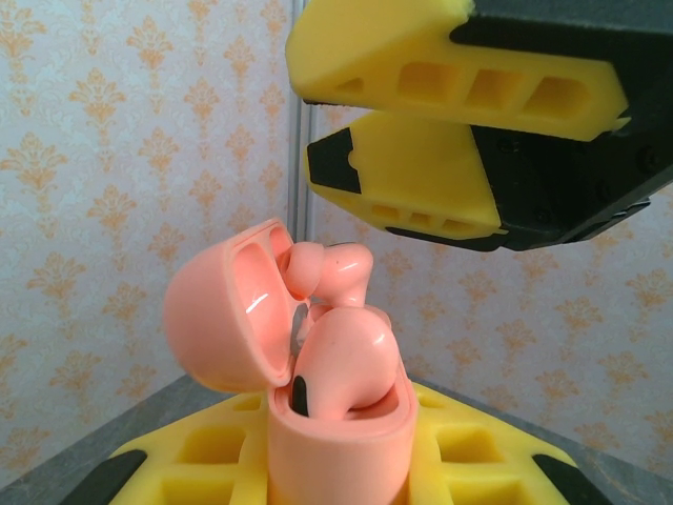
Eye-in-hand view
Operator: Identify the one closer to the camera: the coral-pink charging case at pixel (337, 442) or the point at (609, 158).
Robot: The coral-pink charging case at pixel (337, 442)
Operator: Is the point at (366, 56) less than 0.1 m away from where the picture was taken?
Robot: Yes
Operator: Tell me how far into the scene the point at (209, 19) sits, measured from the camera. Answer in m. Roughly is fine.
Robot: 0.53 m
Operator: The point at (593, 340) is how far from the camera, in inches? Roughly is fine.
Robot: 23 in
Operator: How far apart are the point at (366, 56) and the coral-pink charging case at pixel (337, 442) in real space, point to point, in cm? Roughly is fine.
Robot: 6 cm
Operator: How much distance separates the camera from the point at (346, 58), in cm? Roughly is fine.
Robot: 7 cm
